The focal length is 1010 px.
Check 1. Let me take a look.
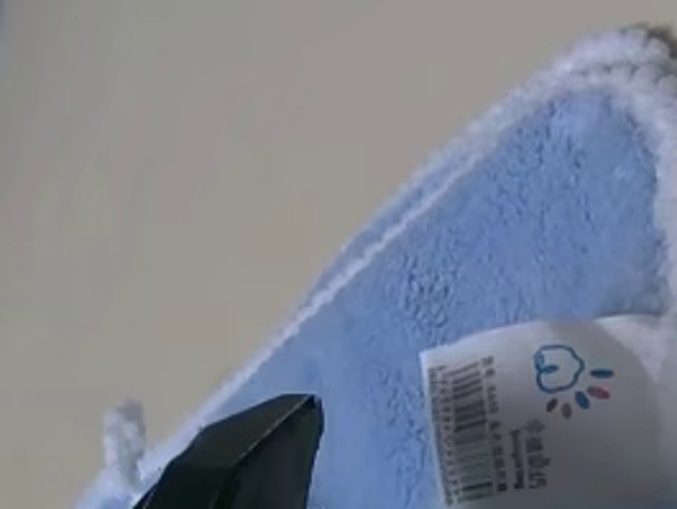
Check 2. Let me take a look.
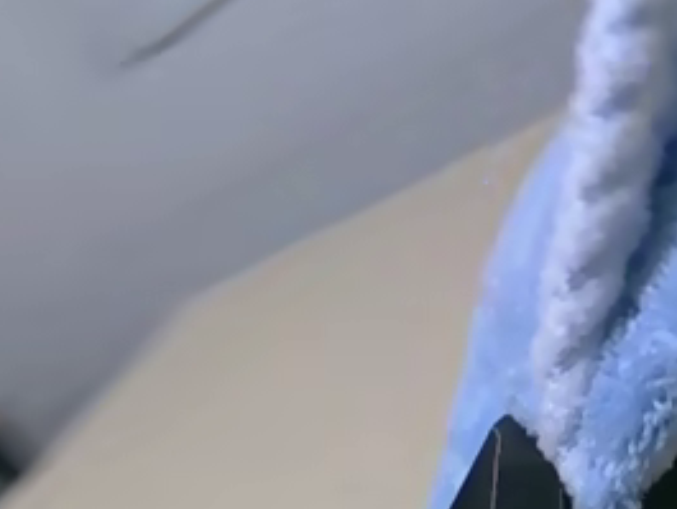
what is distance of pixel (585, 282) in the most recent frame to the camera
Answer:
~100 mm
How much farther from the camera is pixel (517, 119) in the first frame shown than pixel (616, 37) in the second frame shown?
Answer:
50 mm
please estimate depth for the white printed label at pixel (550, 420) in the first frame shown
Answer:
~104 mm
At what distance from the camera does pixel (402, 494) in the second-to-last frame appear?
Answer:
~154 mm
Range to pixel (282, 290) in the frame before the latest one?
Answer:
~260 mm
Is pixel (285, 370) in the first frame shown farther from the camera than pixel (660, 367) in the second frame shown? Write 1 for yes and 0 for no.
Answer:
1
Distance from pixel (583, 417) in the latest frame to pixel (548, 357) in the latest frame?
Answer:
~7 mm
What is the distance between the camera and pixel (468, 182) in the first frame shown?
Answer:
~157 mm
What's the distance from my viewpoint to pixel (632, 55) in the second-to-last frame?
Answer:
~141 mm
